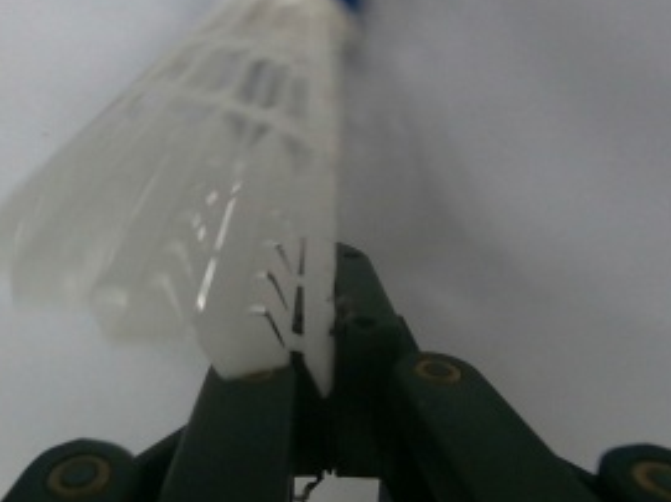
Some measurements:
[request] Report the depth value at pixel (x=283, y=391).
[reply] Around 2.7 in.
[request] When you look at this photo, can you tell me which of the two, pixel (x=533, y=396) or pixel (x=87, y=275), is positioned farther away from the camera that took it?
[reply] Pixel (x=533, y=396).
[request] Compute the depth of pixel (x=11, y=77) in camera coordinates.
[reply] Around 4.1 in.
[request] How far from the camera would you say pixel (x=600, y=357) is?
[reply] Around 4.9 in.
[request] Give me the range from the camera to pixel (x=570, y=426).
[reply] Around 5.1 in.
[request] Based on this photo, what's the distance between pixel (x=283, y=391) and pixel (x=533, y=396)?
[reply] Around 3.1 in.
